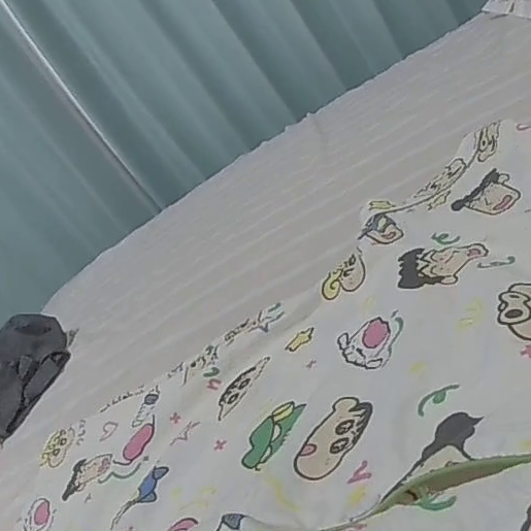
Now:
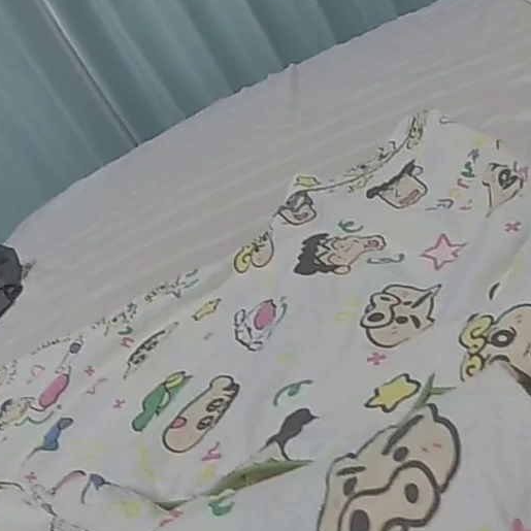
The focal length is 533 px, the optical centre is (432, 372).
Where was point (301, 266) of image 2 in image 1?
[404, 281]
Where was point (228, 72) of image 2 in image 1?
[243, 131]
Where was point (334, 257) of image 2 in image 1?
[437, 268]
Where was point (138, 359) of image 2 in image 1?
[231, 398]
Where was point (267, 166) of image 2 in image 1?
[321, 203]
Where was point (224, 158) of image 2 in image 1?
[267, 204]
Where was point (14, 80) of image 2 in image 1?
[32, 159]
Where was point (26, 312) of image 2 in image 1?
[80, 376]
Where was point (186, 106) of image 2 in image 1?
[206, 167]
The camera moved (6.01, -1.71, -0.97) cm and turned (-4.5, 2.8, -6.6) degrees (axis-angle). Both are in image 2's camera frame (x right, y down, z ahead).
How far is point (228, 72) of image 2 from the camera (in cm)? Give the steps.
Same point in image 1: (243, 131)
Lens distortion: too large to triangulate
Depth ~ 145.6 cm
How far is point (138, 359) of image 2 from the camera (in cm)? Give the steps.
Same point in image 1: (231, 398)
Lens distortion: too large to triangulate
Depth ~ 36.5 cm
